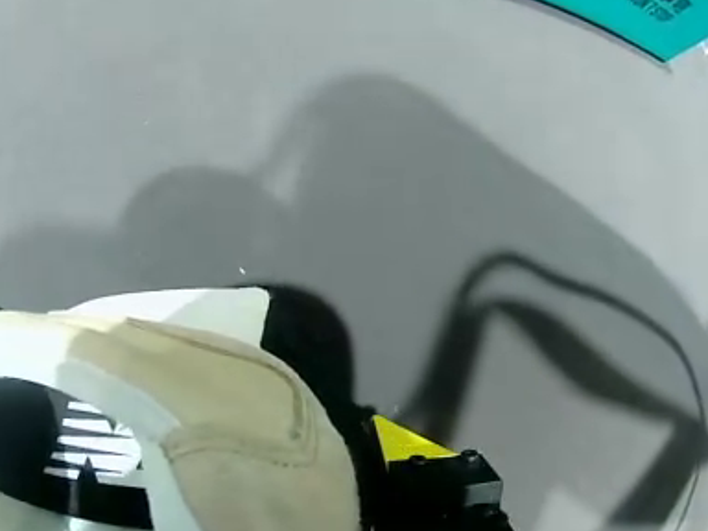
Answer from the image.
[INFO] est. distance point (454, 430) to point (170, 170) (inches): 6.9
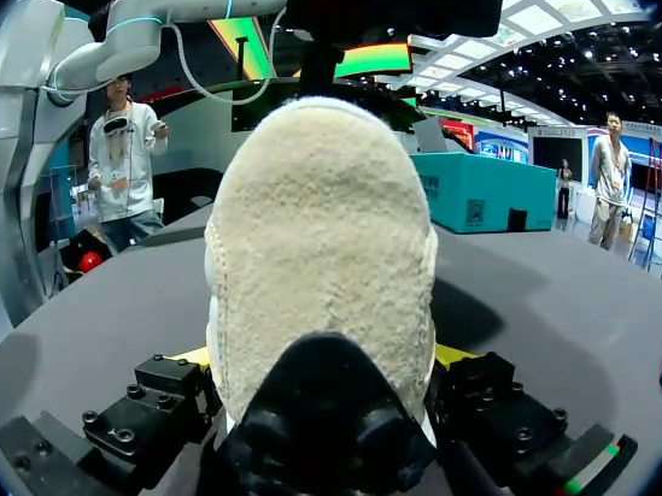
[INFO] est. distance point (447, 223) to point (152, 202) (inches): 61.9
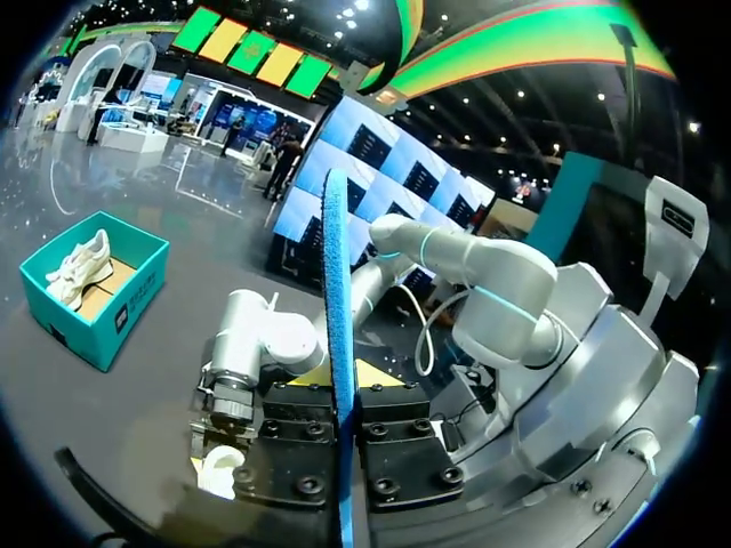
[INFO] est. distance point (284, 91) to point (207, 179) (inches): 150.9
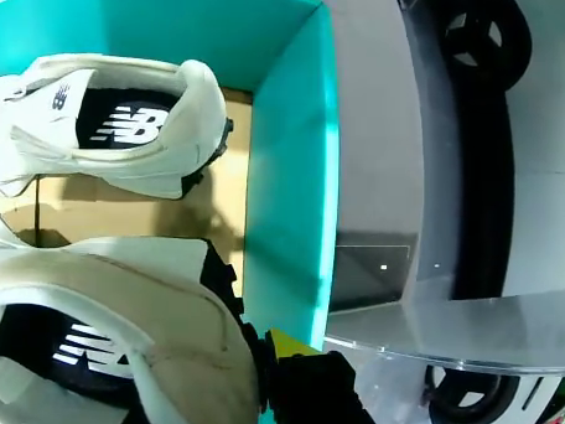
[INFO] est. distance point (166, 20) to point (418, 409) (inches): 116.9
